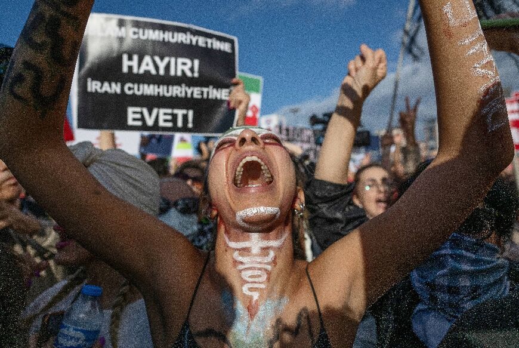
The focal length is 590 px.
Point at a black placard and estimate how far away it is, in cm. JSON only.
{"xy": [154, 76], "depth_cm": 183.4}
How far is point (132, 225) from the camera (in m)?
0.953
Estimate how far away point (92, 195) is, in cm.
92.5
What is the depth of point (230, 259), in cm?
99.7
